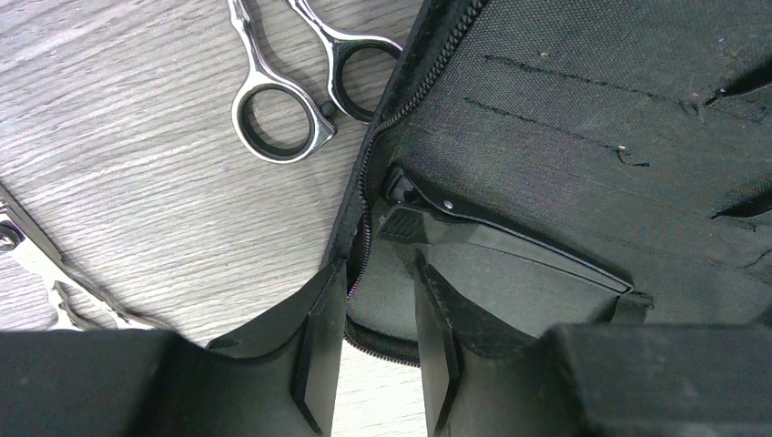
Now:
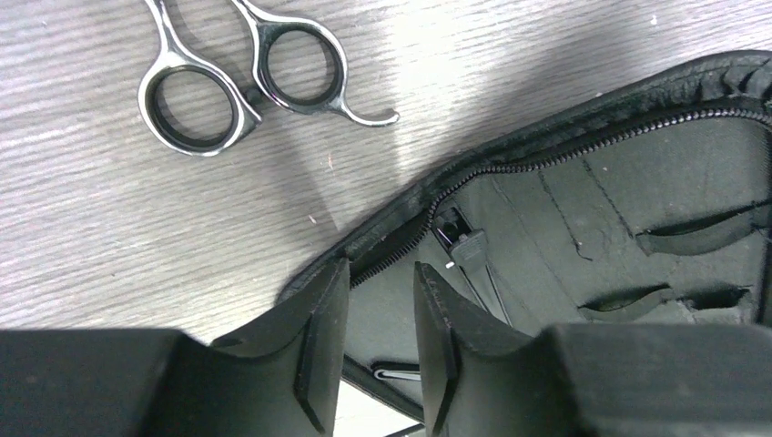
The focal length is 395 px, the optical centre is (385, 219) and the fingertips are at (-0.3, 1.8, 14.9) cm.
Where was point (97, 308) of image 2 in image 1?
[216, 291]
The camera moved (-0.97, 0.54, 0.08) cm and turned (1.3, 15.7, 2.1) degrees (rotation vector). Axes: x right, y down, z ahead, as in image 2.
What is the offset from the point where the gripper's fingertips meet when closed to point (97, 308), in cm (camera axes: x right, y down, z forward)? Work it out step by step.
Same point in image 1: (216, 291)
Lens distortion: small, but the parallax is too slight for a reliable depth
Depth: about 13.4 cm
Right of the camera: about -9.9 cm
Down from the camera: about 3.1 cm
From the fingertips = (right, down, depth) - fingertips = (-9.9, 3.1, 13.4) - (-0.3, 1.8, 14.9) = (-9.6, 1.3, -1.5) cm
Would closing now pinch that exact spot? no
